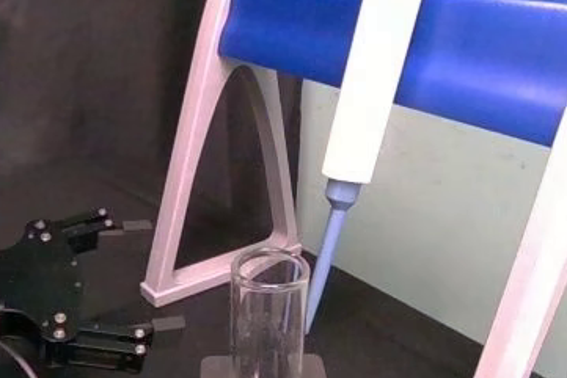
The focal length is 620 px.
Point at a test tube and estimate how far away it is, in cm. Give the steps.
Location: (269, 275)
Endpoints: (234, 374), (300, 374)
Span in the image = 300 − 234 = 66 px
Real span ≈ 1.5 cm
Depth = focal length × real span / span in the image = 620 × 1.5 / 66 = 14.1 cm
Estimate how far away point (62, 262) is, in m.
0.35
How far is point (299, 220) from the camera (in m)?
1.02
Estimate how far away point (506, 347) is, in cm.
28.6
